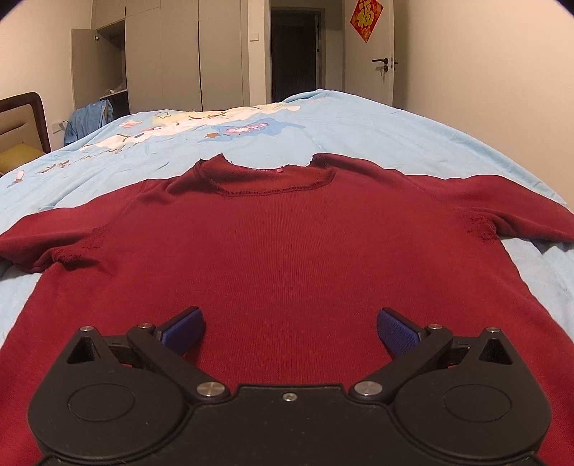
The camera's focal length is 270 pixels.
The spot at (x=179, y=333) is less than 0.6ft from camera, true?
yes
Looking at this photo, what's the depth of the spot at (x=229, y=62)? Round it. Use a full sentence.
In camera coordinates, the spot at (x=229, y=62) has a depth of 7ft.
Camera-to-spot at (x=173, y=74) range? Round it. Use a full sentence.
The spot at (x=173, y=74) sits 7ft from the camera.
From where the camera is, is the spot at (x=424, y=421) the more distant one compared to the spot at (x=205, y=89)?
no
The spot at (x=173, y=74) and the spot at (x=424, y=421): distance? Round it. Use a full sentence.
The real-world distance between the spot at (x=173, y=74) and the spot at (x=424, y=421) is approximately 10ft.
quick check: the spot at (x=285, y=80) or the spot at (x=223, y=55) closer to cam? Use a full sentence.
The spot at (x=285, y=80) and the spot at (x=223, y=55) differ in depth, and the closer of them is the spot at (x=223, y=55).
